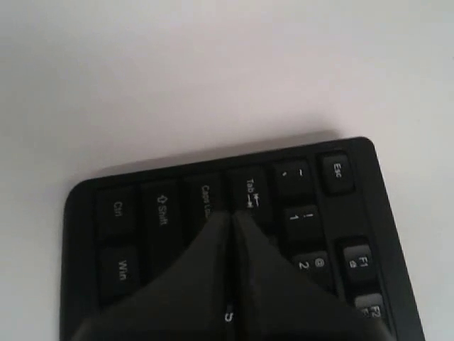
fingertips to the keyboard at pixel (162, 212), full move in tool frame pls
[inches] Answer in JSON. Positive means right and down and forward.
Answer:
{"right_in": -1.1, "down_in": 0.0, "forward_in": 1.1}
